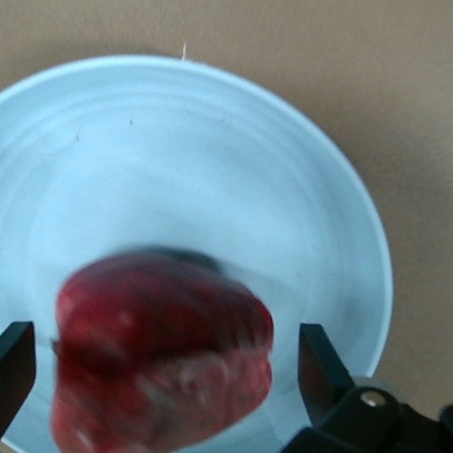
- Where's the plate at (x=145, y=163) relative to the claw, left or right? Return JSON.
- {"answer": "left"}
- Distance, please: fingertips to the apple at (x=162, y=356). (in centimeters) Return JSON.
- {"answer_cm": 2.8}
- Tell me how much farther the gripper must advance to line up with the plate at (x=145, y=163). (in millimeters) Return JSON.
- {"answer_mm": 29}
